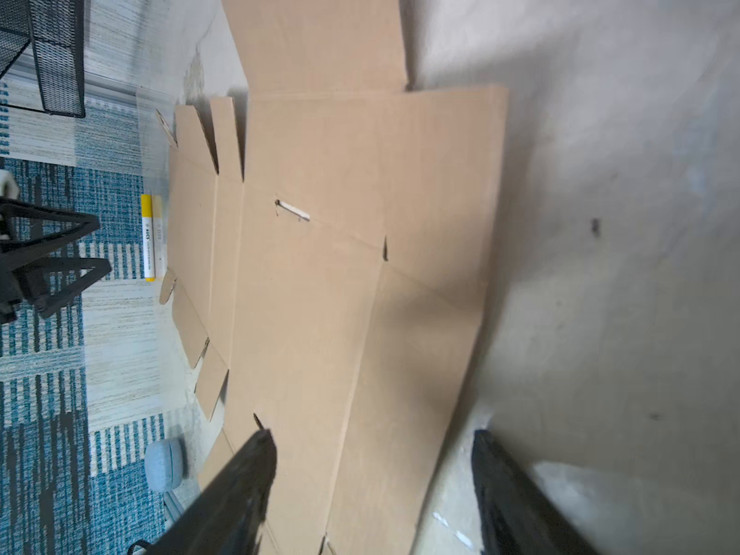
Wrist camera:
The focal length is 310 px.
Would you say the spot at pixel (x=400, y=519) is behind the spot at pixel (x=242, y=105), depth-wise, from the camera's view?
No
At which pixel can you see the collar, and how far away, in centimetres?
I don't see the collar anywhere in the frame.
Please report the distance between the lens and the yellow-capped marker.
Approx. 54.3 centimetres
